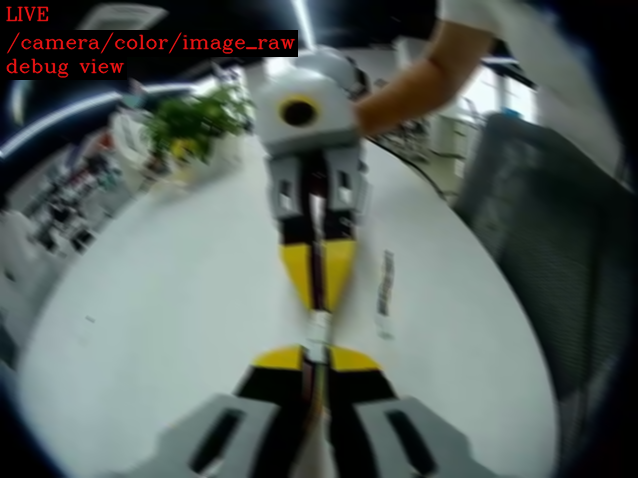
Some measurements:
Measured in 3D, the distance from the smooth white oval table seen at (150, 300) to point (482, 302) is 15 inches.
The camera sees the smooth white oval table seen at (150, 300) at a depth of 8 inches.
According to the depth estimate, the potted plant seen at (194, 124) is 18 inches from the camera.
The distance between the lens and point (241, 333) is 6 inches.
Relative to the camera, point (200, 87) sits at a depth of 156 inches.
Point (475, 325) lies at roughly 5 inches from the camera.
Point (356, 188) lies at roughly 6 inches from the camera.
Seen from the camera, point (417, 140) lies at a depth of 133 inches.
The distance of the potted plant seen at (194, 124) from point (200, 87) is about 232 inches.
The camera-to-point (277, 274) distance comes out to 8 inches.
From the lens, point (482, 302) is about 6 inches away.
